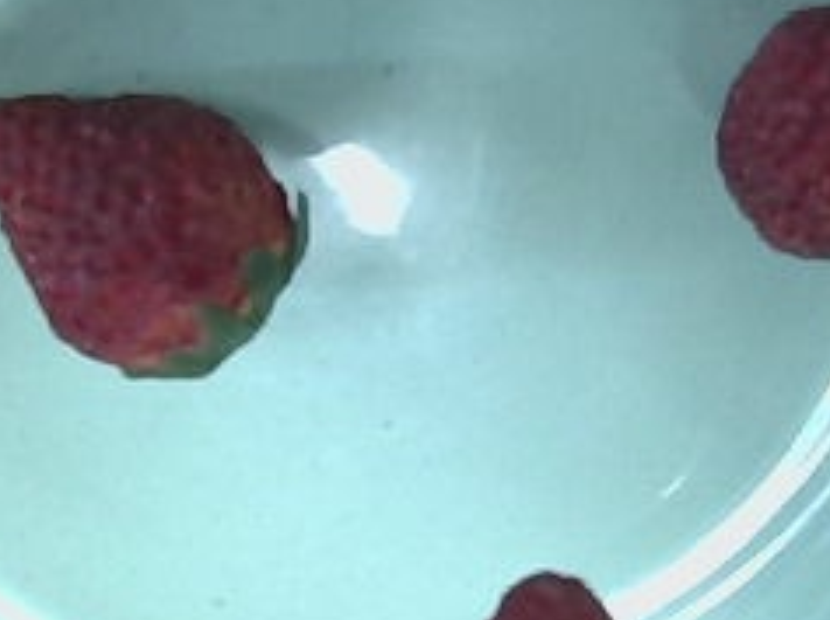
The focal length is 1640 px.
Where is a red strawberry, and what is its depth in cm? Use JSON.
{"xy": [148, 218], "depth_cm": 17.6}
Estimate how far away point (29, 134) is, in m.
0.18
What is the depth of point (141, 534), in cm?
23.0
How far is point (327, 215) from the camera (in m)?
0.21
